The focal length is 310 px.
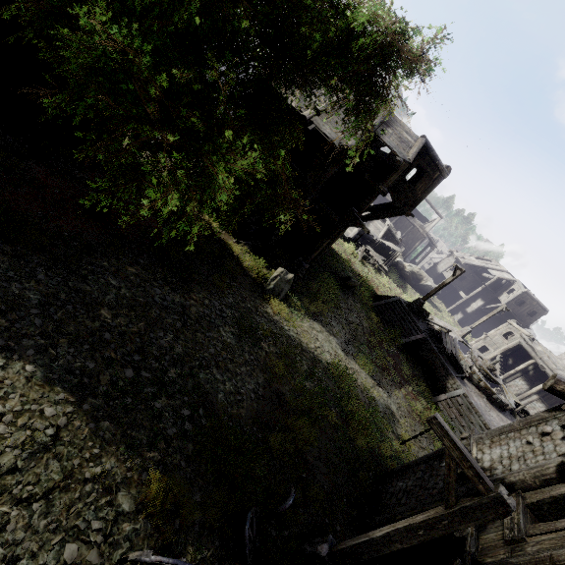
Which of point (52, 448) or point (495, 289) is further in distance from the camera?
point (495, 289)

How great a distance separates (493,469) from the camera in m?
7.64

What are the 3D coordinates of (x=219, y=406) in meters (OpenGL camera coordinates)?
(-1.63, -3.22, -7.96)

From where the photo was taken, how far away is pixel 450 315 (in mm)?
45129

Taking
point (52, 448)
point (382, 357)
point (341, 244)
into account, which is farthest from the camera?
point (341, 244)

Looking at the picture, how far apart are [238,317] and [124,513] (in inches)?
278

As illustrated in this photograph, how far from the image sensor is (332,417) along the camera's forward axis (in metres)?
11.0

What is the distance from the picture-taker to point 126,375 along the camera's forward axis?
22.1 feet

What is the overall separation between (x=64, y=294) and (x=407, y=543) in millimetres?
8588

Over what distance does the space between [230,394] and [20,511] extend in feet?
16.1

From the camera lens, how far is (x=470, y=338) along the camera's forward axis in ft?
139

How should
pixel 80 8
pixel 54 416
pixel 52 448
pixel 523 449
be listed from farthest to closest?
1. pixel 523 449
2. pixel 80 8
3. pixel 54 416
4. pixel 52 448

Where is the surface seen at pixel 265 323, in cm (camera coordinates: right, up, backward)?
(-68, -169, -1252)

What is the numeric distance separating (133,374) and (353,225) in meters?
11.5

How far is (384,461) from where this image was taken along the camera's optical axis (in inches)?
460

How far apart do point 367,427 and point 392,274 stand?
27392mm

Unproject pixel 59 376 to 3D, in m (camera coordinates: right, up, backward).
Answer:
(-4.26, -1.82, -5.79)

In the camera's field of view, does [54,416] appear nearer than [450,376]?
Yes

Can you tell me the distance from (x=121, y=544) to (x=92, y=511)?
2.21 feet

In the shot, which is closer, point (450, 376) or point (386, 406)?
point (386, 406)

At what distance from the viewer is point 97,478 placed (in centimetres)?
499

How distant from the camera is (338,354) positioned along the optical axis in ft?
50.0

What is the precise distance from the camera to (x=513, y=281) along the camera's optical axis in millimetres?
42254
